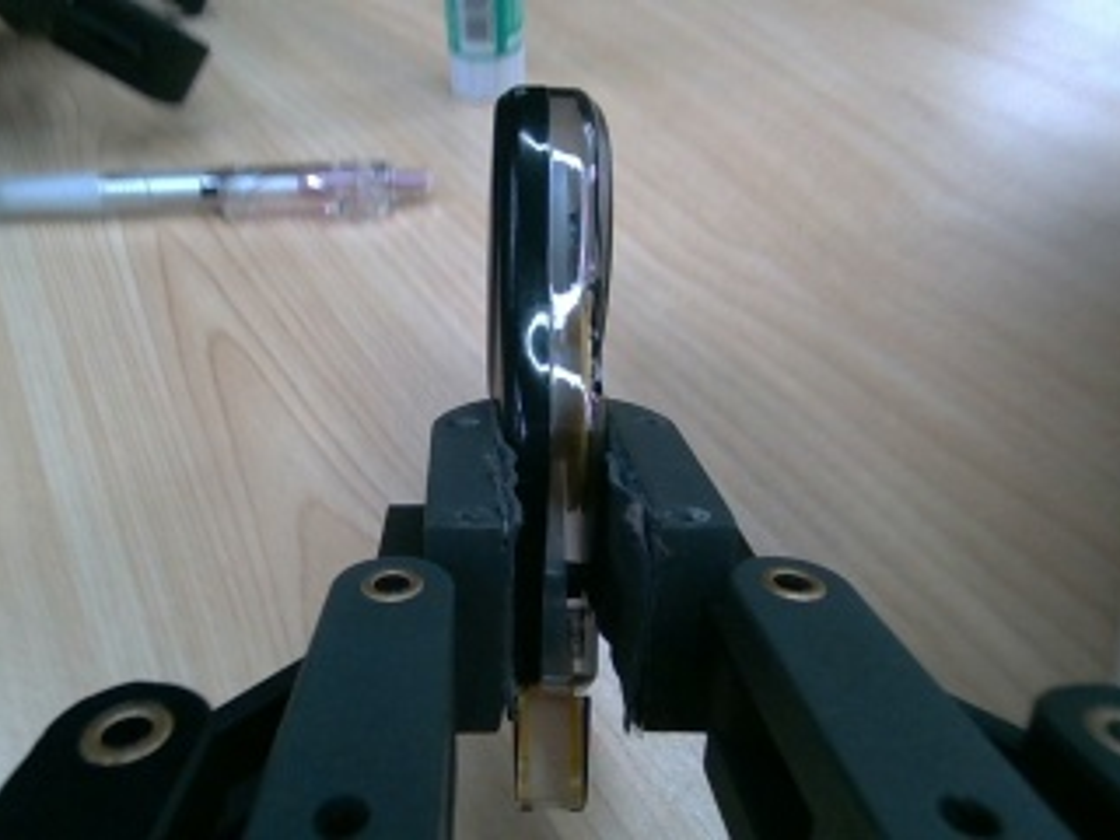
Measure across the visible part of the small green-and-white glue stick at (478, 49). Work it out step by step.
Actual size: about 2.3 cm
Edges: (449, 49), (523, 49)
Apparent size = 523 - 449 = 74 px
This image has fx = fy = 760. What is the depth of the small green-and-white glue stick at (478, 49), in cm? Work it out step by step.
Distance from the camera = focal length * actual size / apparent size = 760 * 2.3 / 74 = 23.6 cm
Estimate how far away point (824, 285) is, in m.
0.19
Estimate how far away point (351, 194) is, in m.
0.21
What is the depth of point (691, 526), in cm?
7.3
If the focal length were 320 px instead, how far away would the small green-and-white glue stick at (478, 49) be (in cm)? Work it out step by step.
Distance from the camera = focal length * actual size / apparent size = 320 * 2.3 / 74 = 9.9 cm
